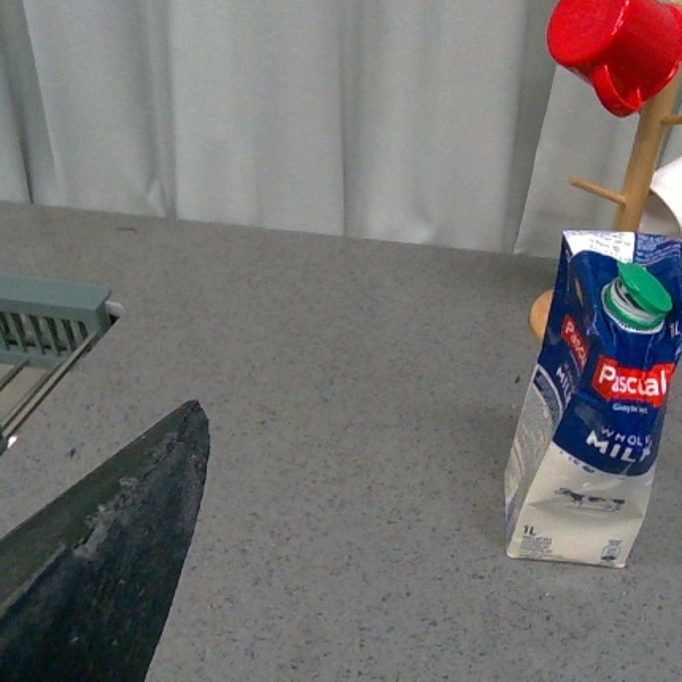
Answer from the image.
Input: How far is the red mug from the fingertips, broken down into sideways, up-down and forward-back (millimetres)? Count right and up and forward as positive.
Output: (127, 16, 355)
